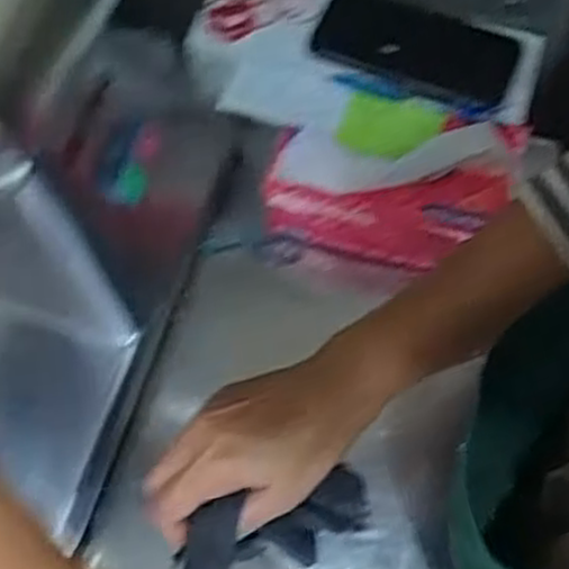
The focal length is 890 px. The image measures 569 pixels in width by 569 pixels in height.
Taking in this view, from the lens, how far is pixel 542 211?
1.595 feet

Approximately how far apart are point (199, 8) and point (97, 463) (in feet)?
1.286

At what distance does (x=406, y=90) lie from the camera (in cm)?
69.5

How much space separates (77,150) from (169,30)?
8.49 inches

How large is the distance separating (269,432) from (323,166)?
0.790ft

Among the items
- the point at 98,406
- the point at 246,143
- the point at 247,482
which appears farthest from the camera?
the point at 246,143

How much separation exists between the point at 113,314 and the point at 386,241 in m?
0.219

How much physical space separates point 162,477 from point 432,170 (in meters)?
0.294

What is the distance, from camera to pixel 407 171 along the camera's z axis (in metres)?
0.633

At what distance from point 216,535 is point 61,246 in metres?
0.222

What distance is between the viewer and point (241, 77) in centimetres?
70.8

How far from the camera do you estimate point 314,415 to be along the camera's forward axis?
0.481m

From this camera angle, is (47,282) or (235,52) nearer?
(47,282)

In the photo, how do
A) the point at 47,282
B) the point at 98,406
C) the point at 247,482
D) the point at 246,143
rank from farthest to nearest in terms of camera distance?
the point at 246,143 > the point at 98,406 > the point at 47,282 > the point at 247,482

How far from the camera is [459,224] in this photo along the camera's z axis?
2.172 feet

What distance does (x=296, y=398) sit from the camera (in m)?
0.486

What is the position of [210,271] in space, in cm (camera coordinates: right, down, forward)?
(-6.1, -1.1, 74.2)

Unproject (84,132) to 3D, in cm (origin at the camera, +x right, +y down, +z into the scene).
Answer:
(-13.4, -10.2, 60.2)

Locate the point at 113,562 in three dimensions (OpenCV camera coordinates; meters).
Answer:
(-0.148, 0.240, 0.765)

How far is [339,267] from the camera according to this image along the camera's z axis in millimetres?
754

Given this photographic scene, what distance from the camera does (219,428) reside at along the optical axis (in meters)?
0.476
